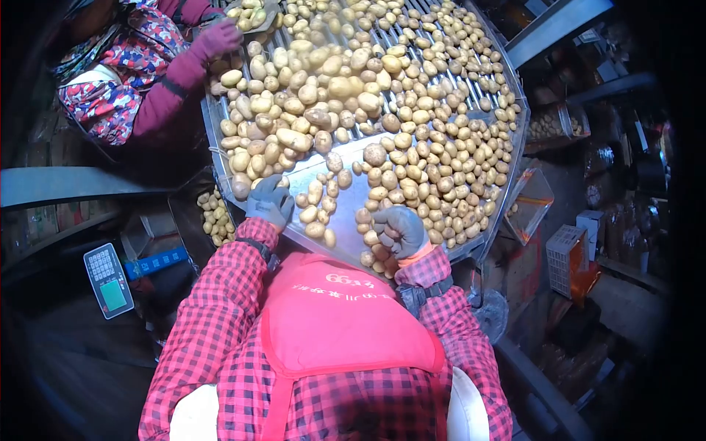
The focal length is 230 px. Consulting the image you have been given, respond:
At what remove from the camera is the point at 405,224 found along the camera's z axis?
0.374 metres

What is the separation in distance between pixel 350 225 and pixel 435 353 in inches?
16.48

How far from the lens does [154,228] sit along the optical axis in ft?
2.693

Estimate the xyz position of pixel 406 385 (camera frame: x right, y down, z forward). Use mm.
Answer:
(58, 148, 154)

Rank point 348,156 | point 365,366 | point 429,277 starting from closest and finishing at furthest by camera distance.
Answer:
point 365,366
point 429,277
point 348,156

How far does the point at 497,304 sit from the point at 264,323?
1.486 meters

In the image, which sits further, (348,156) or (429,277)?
(348,156)

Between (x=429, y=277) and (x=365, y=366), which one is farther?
(x=429, y=277)

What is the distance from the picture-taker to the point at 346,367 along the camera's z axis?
7.05 inches

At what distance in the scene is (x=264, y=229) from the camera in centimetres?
48.1

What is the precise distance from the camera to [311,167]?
1.923ft

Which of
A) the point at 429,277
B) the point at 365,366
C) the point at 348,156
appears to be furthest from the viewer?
the point at 348,156

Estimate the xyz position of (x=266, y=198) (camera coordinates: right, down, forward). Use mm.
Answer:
(-169, -46, 503)

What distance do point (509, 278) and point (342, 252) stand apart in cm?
143.9

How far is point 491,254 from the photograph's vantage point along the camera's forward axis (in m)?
1.292

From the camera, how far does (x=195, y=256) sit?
2.417ft

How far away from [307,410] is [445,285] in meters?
0.324

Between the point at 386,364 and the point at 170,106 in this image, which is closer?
the point at 386,364

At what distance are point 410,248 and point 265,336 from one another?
276 mm

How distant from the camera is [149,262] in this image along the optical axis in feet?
2.187

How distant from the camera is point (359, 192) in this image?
59.4 cm

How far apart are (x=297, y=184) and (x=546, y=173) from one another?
73.82 inches

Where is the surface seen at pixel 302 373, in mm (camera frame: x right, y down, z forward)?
(-35, 146, 174)
